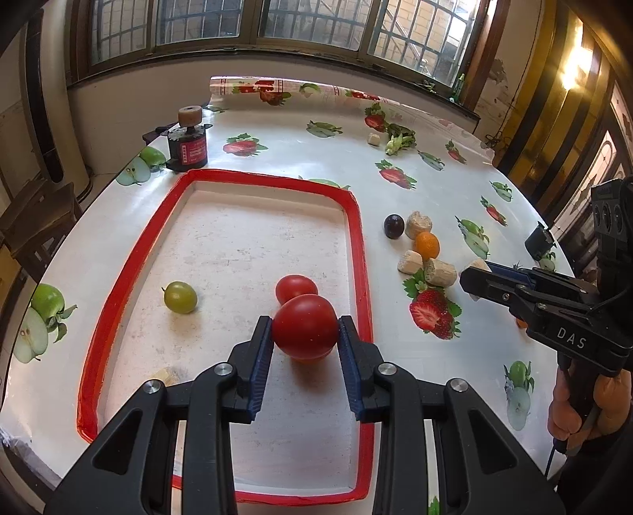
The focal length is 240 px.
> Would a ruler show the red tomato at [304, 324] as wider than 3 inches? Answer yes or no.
No
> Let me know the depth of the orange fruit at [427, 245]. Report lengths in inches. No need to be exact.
Roughly 10 inches
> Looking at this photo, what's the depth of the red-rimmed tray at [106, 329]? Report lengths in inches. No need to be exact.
Roughly 5 inches
